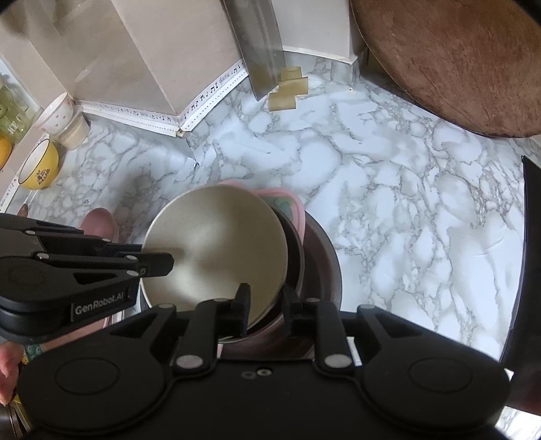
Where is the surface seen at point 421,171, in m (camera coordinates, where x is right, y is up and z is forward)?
(0.212, 0.081, 0.288)

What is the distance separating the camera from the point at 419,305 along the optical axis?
226 millimetres

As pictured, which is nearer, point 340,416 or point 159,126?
point 340,416

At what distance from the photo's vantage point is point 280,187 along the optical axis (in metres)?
0.314

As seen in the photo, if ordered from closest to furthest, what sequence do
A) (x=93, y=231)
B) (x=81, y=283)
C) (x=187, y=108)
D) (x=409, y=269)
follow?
(x=81, y=283) → (x=409, y=269) → (x=93, y=231) → (x=187, y=108)

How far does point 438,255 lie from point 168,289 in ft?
0.928

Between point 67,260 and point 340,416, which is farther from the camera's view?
point 67,260

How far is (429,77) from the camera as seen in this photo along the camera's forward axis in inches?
10.44

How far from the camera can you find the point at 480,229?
240 mm

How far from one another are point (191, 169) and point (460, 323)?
1.336 ft

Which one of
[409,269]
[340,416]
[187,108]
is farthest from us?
[187,108]

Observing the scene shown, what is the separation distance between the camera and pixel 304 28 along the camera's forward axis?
1.023 feet

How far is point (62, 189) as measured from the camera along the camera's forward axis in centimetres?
42.3

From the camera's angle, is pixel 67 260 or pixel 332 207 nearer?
pixel 67 260

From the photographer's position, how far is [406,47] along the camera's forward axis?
9.64 inches

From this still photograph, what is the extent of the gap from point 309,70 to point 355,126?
149mm

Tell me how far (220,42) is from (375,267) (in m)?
0.362

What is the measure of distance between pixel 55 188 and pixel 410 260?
69.2 cm

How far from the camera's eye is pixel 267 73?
1.212ft

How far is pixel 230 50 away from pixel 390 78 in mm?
298

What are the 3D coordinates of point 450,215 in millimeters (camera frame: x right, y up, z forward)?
(235, 21, 257)

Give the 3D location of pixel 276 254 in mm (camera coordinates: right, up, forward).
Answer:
(7, -15, 163)

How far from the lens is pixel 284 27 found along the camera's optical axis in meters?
0.327
